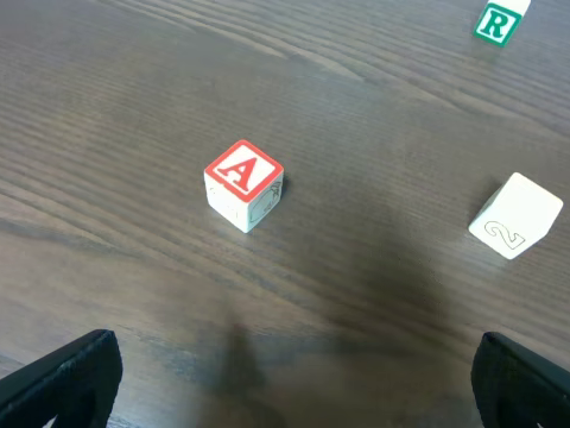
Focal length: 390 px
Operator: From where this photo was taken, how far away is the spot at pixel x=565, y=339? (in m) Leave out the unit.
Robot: 0.196
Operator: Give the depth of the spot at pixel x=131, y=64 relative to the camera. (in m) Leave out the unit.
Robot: 0.273
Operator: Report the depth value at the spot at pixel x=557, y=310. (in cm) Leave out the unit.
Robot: 20.4
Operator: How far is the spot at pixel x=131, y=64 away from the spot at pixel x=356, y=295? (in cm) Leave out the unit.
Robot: 22.0
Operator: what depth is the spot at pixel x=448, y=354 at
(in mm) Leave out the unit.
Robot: 187
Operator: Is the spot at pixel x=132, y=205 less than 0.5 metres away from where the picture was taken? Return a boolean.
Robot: true
